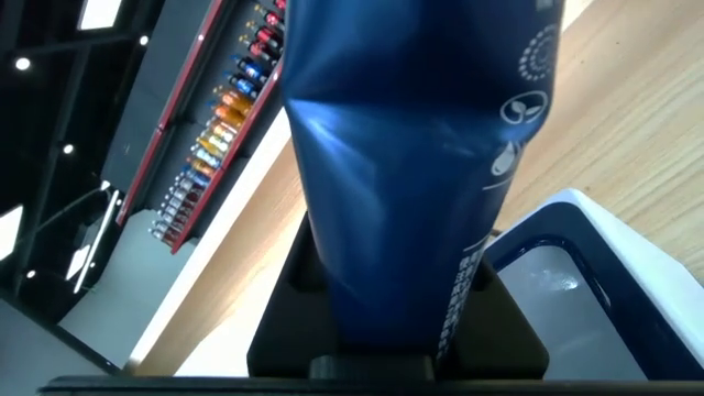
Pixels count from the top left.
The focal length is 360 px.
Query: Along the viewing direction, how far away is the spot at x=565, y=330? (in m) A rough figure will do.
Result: 0.12 m.
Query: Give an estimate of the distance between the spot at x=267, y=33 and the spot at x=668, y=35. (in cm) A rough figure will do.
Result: 167 cm.
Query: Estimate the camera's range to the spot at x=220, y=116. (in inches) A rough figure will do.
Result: 72 in.
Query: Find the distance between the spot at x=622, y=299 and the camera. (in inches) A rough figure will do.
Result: 4 in.
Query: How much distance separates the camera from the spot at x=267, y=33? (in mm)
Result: 1661 mm.
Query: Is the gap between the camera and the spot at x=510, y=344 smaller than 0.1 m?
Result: Yes.
